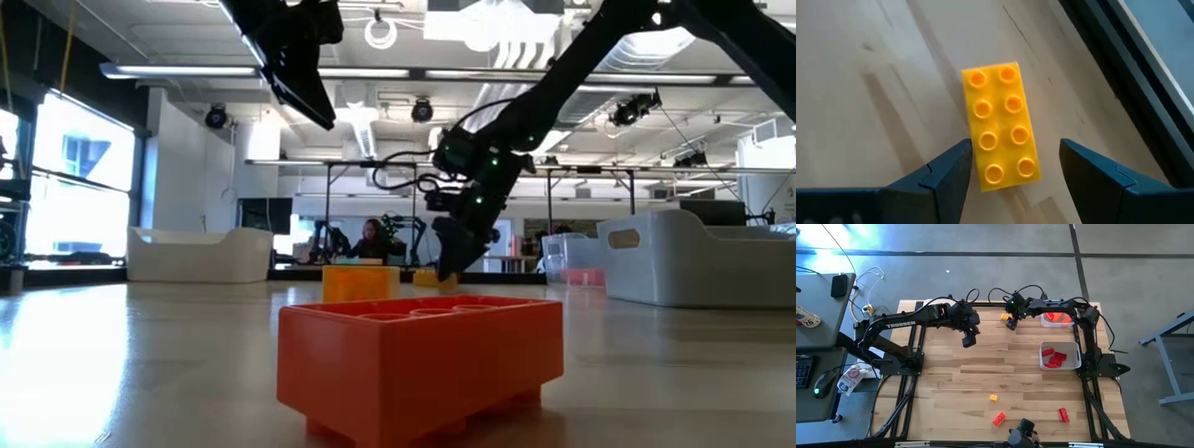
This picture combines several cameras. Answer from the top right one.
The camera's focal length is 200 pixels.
The lateral offset of the black frame rail @ <1125, 56> from the gripper fingertips is 2.7 in to the right.
Pointing the fingers straight at the yellow eight-stud block @ <1001, 124> calls for a shift of 0.4 in to the left and 0.6 in up.
Measured along the approach axis, the fingertips are short of the black frame rail @ <1125, 56> by 1.4 in.
